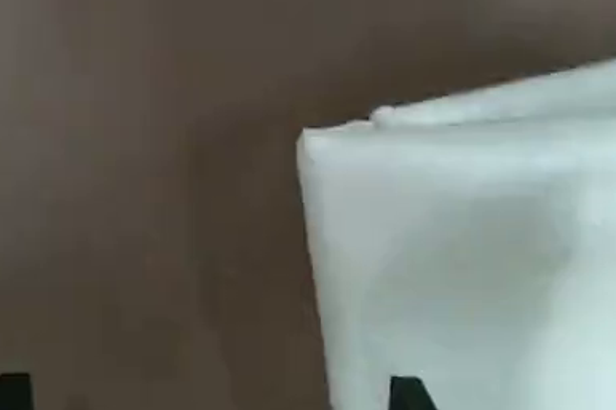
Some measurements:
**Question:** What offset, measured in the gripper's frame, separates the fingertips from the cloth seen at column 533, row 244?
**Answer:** Looks like 8.3 centimeters to the right, 3.4 centimeters up and 1.1 centimeters forward.

